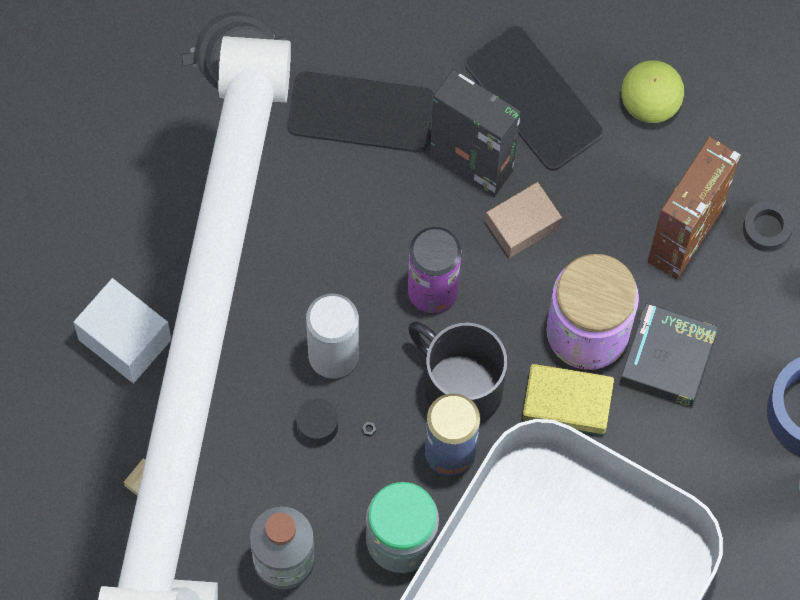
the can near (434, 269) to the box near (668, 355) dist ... 0.9 feet.
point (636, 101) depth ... 10.9 feet.
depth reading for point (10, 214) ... 10.9 feet.
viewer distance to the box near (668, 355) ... 10.7 feet.
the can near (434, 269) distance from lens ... 10.4 feet.
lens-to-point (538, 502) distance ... 10.6 feet.
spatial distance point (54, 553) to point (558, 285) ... 1.9 feet.
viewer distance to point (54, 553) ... 10.5 feet.
